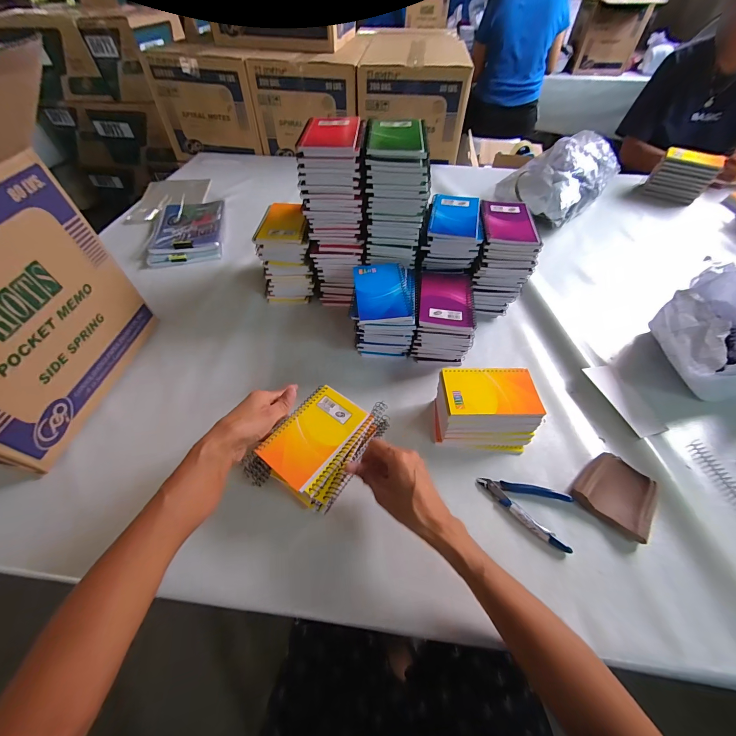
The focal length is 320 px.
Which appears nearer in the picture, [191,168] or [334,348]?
[334,348]

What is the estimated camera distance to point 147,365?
55.7 centimetres

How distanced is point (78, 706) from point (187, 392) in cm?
37.9

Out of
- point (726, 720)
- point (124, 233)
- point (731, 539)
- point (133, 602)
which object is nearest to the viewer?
point (133, 602)

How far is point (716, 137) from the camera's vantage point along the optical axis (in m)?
1.111

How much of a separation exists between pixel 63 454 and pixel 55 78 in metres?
2.548

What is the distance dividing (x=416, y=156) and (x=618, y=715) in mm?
626

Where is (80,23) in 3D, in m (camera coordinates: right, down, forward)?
(-1.454, -1.742, 1.596)

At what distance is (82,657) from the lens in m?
0.228

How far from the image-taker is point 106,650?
0.241 m

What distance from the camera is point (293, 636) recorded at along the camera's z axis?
480mm

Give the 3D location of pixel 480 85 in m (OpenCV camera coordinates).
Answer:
(0.649, -1.620, 1.812)

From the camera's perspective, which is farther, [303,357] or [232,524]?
[303,357]

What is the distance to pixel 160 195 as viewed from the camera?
95.1 cm

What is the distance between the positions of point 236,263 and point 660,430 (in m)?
0.875

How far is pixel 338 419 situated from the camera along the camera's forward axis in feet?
1.389

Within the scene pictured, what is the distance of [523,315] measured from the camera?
63.7cm

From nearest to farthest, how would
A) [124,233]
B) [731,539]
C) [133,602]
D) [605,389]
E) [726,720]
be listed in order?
[133,602] < [731,539] < [605,389] < [124,233] < [726,720]

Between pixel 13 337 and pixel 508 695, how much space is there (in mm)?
774

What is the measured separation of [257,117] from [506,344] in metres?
1.147

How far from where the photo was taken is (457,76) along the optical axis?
929mm

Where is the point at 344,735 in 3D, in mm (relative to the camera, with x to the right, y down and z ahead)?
(-28, 445, 382)

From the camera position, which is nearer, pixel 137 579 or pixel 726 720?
pixel 137 579
